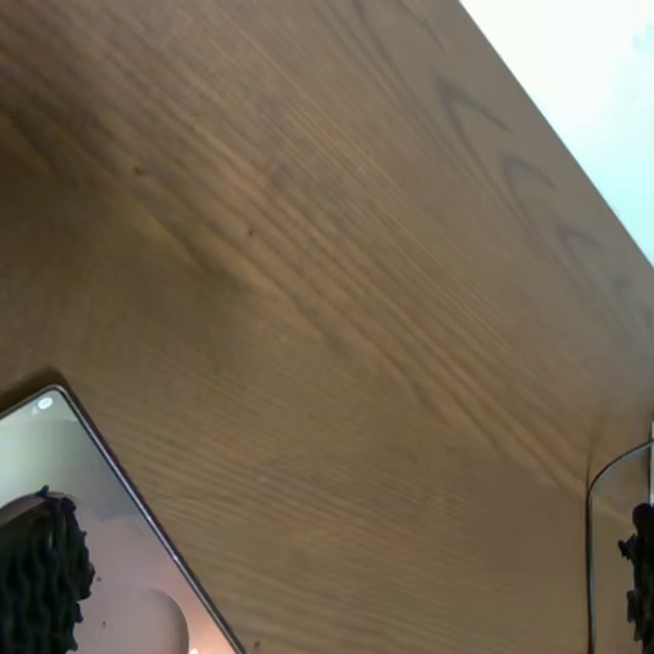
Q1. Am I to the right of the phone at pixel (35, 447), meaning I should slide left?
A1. yes

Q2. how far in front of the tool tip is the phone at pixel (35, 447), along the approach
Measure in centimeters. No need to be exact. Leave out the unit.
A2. 11

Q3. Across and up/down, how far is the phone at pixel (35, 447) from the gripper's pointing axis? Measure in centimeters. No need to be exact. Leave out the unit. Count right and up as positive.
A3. (-13, -6)

